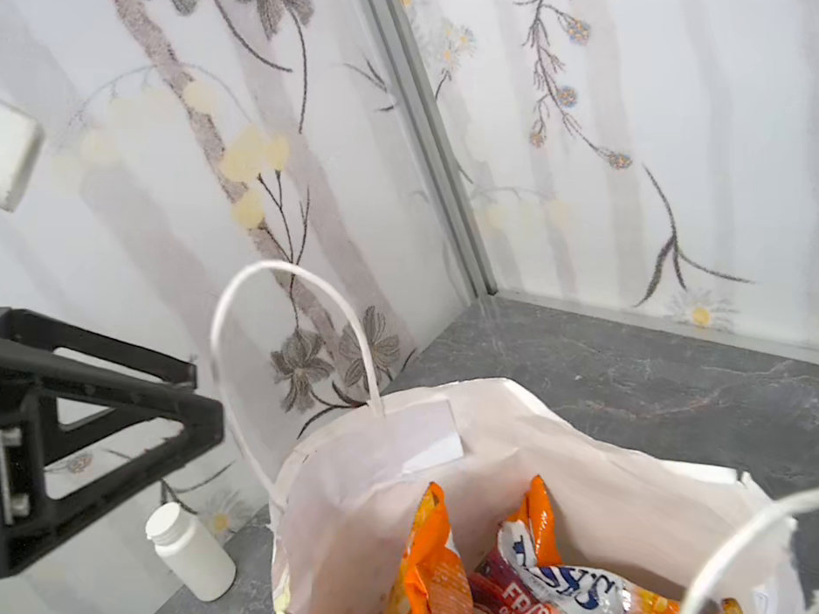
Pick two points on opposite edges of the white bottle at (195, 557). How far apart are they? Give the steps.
True span ≈ 11.5 cm
Edges: (154, 511), (225, 590)
Span in pixels = √((225 - 154)² + (590 - 511)²) = 106 px
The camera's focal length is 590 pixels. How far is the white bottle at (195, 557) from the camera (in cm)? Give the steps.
Depth = focal length × true span / span in pixels = 590 × 11.5 / 106 = 64.0 cm
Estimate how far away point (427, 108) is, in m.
0.763
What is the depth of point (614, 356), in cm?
65.8
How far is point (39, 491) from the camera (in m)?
0.190
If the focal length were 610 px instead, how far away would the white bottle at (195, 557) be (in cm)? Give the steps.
Depth = focal length × true span / span in pixels = 610 × 11.5 / 106 = 66.2 cm
